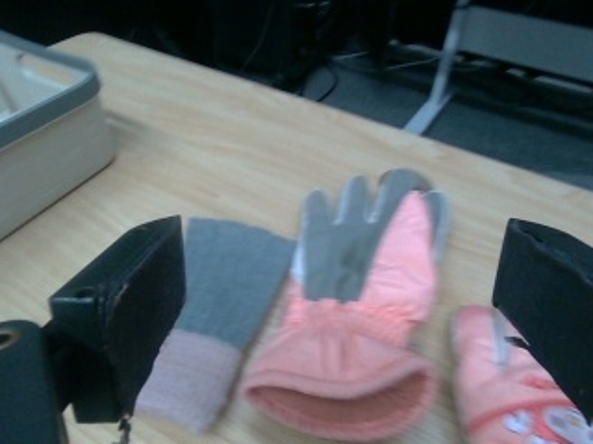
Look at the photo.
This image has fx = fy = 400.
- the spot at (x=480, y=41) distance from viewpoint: 138.2 centimetres.
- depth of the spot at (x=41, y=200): 33.7 centimetres.
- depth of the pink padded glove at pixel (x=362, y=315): 23.3 centimetres.
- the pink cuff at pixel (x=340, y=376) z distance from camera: 20.2 centimetres.
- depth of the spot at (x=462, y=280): 30.3 centimetres.
